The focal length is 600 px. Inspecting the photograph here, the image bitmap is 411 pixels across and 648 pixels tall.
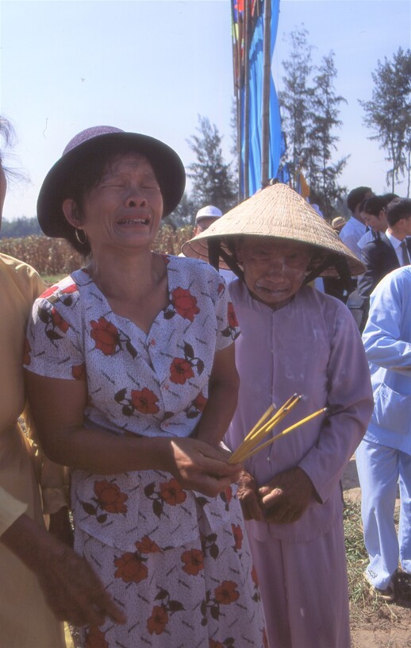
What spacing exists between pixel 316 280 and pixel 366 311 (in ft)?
5.94

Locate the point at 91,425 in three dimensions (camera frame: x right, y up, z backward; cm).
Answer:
(-32, -29, -169)

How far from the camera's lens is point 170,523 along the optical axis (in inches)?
65.6

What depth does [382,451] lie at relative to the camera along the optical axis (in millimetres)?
3473

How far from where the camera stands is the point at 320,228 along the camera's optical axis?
7.18ft

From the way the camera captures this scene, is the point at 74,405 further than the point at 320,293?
No

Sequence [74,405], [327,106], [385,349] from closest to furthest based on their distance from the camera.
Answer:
[74,405] < [385,349] < [327,106]

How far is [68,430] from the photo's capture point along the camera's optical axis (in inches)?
62.9

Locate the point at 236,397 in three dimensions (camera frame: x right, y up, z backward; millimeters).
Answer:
(98, -234, -1907)

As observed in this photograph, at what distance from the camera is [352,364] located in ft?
7.16

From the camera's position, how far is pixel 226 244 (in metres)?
2.41

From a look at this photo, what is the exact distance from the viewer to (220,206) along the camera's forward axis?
3594 cm

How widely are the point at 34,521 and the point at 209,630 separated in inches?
25.4

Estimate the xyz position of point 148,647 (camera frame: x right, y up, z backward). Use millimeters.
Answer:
(-158, -903, -1667)

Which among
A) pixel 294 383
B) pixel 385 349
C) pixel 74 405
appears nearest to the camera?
pixel 74 405

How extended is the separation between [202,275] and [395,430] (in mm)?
2011

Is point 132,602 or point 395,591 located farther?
point 395,591

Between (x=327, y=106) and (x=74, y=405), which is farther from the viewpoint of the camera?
(x=327, y=106)

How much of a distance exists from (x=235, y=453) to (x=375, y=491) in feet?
7.45

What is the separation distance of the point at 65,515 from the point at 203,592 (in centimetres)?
48

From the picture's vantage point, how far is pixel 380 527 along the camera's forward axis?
354 centimetres

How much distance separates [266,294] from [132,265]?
2.03 feet

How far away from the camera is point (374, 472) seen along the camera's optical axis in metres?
3.52
